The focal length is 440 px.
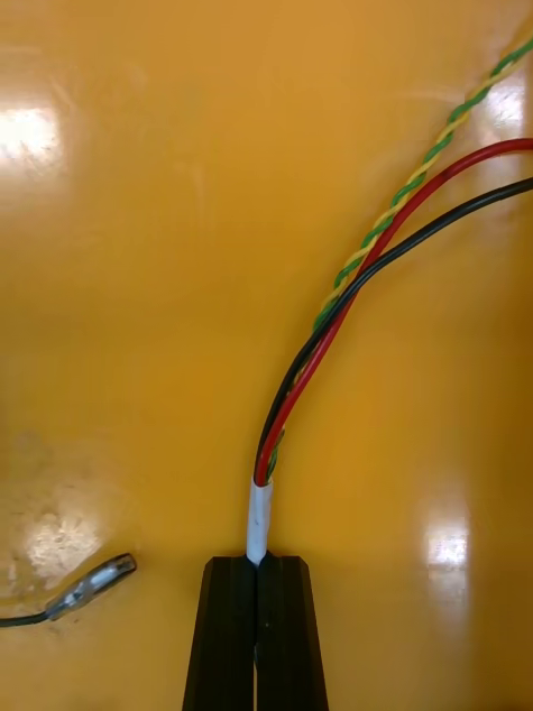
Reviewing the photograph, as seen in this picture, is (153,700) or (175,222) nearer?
(175,222)

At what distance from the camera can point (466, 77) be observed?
0.08m

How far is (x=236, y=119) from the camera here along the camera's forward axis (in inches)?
3.06

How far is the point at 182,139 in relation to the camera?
7.8 cm

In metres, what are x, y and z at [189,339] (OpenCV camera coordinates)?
(-0.015, -0.003, 0.087)

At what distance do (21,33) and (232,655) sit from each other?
114mm

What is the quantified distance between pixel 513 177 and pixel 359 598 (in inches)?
3.74

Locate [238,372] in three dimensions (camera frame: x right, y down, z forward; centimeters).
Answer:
(-0.6, 0.3, 8.9)

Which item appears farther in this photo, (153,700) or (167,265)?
(153,700)

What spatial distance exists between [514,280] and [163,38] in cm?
7.7

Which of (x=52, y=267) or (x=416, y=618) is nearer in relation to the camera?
(x=52, y=267)

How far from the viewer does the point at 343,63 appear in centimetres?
7.6

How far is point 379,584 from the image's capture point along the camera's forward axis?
103 mm

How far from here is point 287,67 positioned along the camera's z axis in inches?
2.99

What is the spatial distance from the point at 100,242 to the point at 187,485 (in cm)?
5.3

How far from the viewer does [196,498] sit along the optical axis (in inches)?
3.80

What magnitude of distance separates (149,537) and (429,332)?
7.5cm

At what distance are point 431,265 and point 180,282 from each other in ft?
0.16

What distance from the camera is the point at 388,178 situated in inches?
3.16

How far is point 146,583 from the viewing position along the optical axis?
0.335 feet

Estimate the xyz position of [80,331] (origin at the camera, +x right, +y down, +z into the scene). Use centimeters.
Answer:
(-3.7, -0.5, 8.7)
